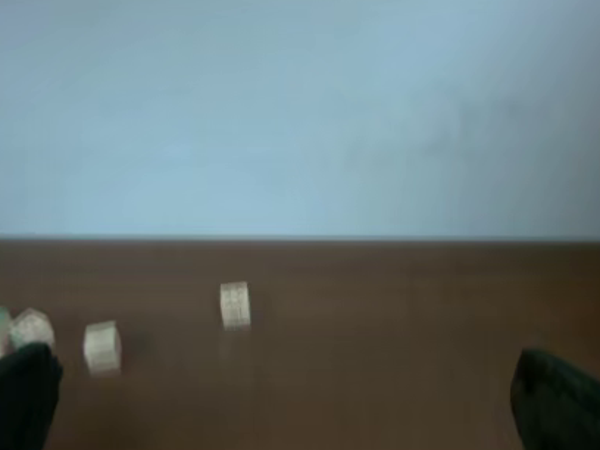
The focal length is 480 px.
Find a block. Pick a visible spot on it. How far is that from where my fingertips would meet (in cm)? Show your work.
Where the fingertips would meet: at (281, 369), depth ≈ 9.5 cm
Block: at (102, 337), depth ≈ 49.4 cm
Ahead = object depth - fingertip depth = 49.4 - 9.5 = 39.9 cm
Right of the fingertips ≈ -18.7 cm
Down from the fingertips ≈ 11.4 cm
Total distance = sqrt(ahead^2 + right^2 + down^2) = sqrt(39.9^2 + (-18.7)^2 + 11.4^2) = 45.5 cm
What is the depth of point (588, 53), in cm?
51.6
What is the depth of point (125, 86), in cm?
58.4
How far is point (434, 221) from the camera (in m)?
0.65
